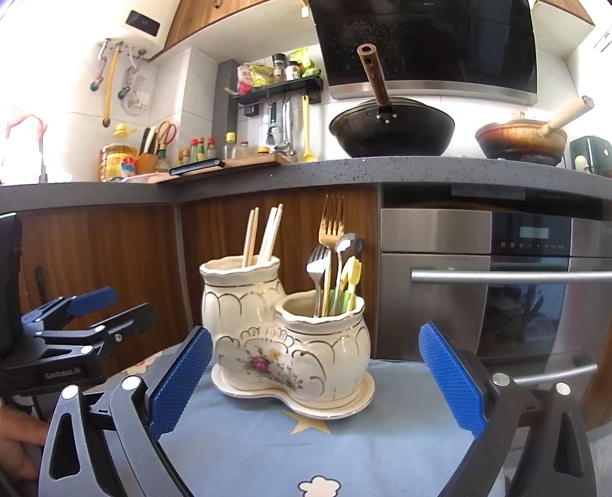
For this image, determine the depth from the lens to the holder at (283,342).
20.9 cm.
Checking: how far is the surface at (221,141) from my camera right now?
91.5 cm.
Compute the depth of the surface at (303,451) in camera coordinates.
17.3 cm.
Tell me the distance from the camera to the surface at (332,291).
26.0 cm.
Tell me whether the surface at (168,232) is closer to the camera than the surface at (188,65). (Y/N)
Y.
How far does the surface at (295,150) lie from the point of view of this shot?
103.7 cm.
